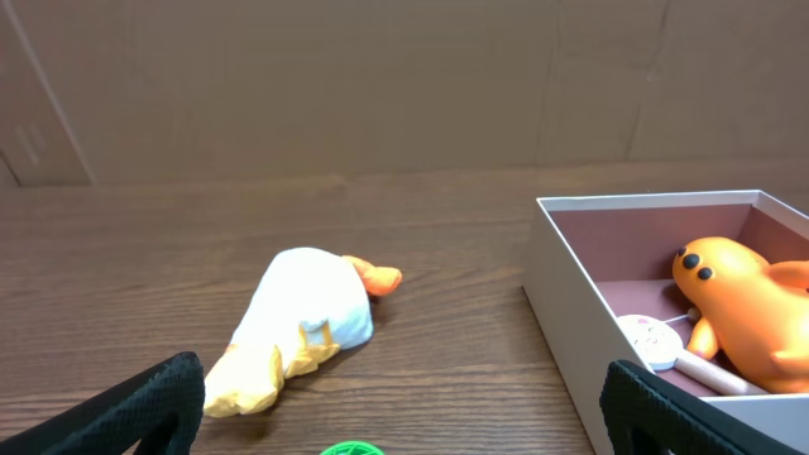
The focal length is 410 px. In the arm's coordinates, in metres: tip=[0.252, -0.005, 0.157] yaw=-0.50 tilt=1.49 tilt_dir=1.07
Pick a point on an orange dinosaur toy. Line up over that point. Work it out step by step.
Orange dinosaur toy: pixel (748, 295)
Where the gripper would land: below the image
Gap right in the image ≈ 0.237 m
Gap up in the image ≈ 0.154 m
Image right, in the arm's axes = (cos(yaw), sin(yaw)) = (cos(-0.50), sin(-0.50)) = (0.878, -0.479)
Image up, in the arm's axes = (-sin(yaw), cos(yaw)) = (0.479, 0.878)
Move = gap right · image right + gap up · image up = 0.237 · (0.878, -0.479) + 0.154 · (0.479, 0.878) = (0.282, 0.022) m
Target = tip + move = (0.252, -0.005) + (0.282, 0.022) = (0.534, 0.017) m
Length of the move = √(0.282² + 0.022²) = 0.283 m
Lined up before moving (within 0.02 m)? 0.283 ≥ 0.02, so no
